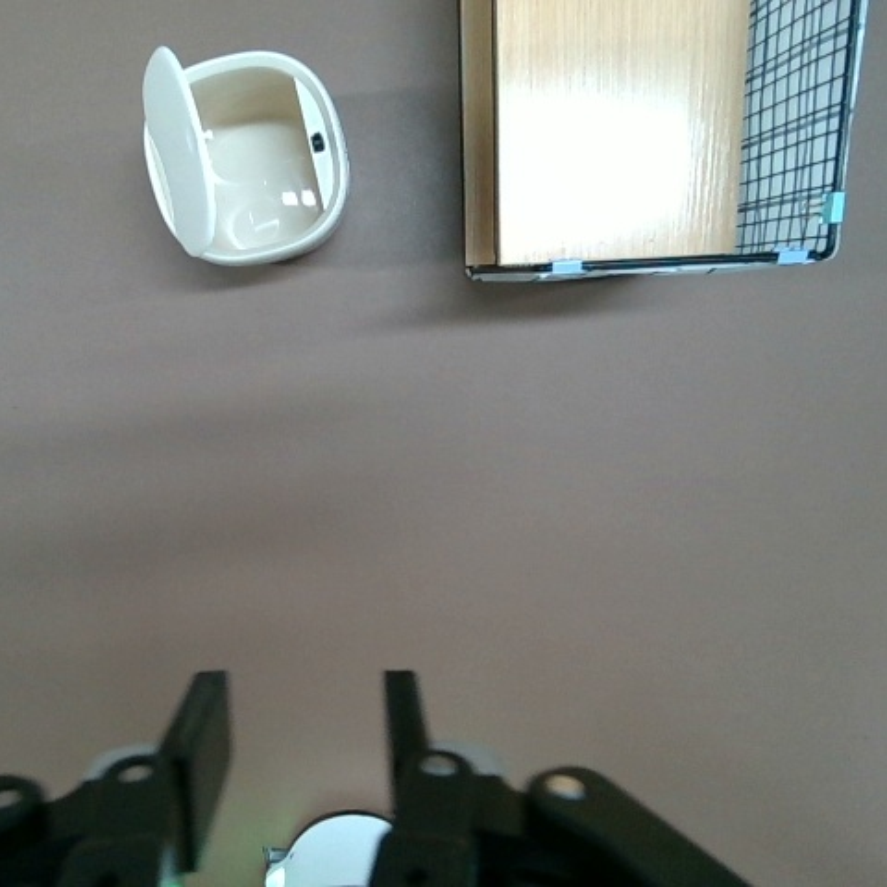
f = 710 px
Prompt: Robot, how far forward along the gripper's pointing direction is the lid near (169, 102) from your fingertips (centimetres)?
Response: Around 30.1 cm to go.

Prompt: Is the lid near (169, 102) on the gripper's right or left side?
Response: Left.

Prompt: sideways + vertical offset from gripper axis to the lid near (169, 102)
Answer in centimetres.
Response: It's 10.4 cm left and 22.3 cm up.

